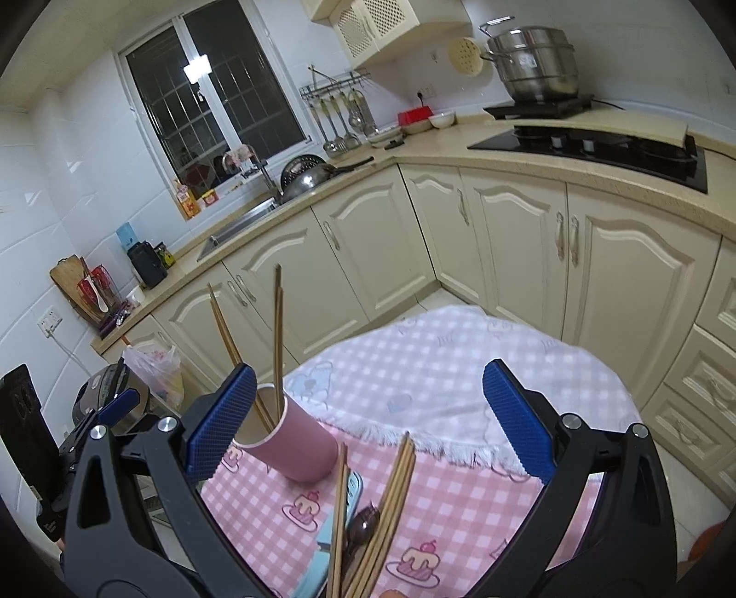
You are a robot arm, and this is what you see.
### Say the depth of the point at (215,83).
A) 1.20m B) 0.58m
A

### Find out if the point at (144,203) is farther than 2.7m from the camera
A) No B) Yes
A

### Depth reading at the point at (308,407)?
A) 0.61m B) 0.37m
B

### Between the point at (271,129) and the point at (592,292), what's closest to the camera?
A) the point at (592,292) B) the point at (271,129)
A

